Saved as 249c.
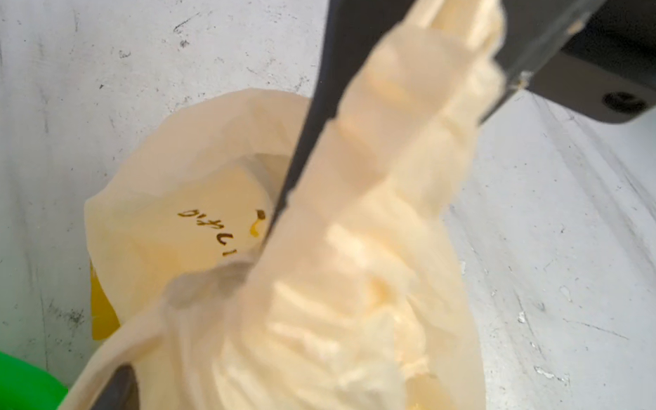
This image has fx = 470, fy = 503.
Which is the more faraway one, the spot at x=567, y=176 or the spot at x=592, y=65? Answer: spot at x=567, y=176
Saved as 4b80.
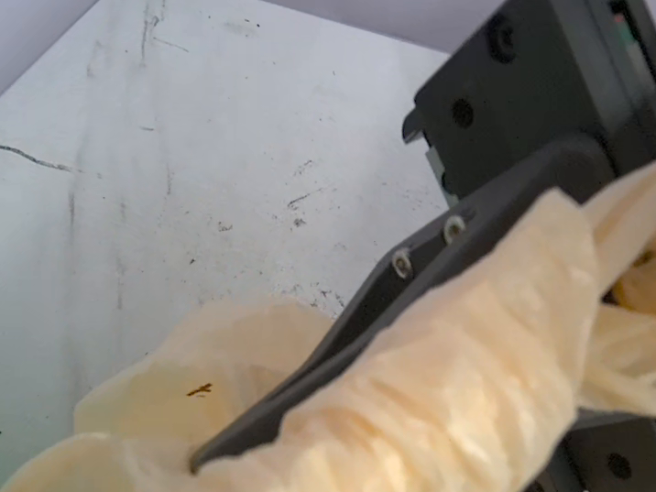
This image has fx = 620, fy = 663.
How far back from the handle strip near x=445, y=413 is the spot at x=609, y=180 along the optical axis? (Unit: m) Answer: 0.032
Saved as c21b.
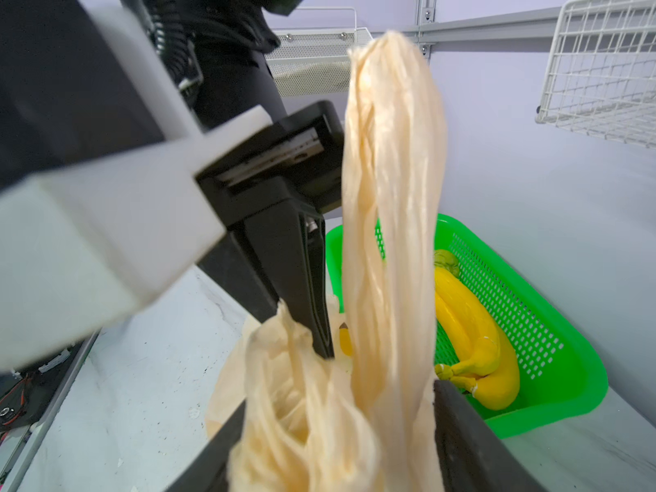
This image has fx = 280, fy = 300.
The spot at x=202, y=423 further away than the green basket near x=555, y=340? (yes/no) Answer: Yes
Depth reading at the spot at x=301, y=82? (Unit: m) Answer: 0.496
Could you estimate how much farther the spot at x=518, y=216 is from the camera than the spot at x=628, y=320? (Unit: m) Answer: 0.134
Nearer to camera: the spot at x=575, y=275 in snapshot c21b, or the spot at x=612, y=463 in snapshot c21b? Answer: spot at x=612, y=463 in snapshot c21b
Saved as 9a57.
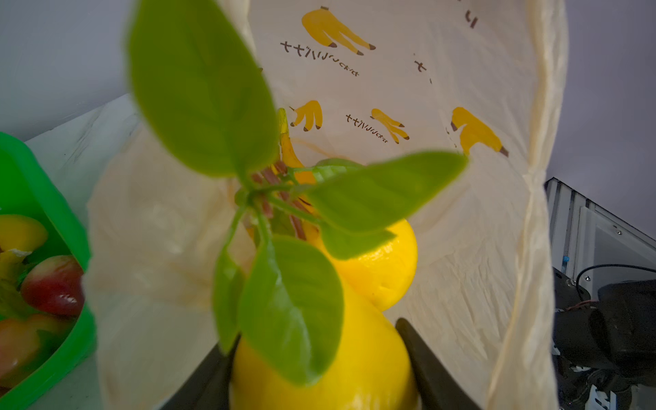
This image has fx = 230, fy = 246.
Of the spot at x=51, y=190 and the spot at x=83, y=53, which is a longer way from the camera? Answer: spot at x=83, y=53
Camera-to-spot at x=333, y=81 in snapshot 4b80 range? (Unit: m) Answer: 0.590
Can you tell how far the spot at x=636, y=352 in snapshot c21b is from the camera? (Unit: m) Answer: 0.322
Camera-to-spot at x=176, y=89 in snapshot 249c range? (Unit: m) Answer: 0.387
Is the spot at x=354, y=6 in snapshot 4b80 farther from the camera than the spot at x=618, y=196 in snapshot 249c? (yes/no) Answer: Yes
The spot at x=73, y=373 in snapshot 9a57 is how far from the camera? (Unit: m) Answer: 0.232
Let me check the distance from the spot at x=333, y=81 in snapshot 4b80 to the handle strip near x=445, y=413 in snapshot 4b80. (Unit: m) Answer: 0.543
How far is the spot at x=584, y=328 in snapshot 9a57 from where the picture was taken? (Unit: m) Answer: 0.283
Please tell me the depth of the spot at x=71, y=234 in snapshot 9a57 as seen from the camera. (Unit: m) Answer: 0.203
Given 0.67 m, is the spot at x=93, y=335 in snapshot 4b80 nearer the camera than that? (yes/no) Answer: Yes
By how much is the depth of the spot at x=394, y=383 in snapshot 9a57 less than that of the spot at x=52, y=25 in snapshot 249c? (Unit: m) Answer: 0.320
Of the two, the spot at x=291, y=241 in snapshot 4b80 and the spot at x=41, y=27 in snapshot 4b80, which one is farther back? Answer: spot at x=41, y=27 in snapshot 4b80
